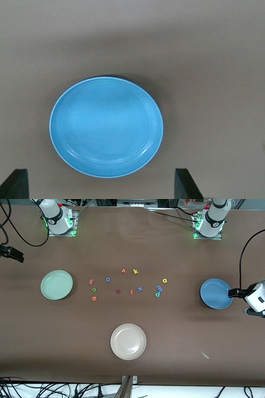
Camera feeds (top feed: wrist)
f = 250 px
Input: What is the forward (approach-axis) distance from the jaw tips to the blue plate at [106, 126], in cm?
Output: 29.0 cm
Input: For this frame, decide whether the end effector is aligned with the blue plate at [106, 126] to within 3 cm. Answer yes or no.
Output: no
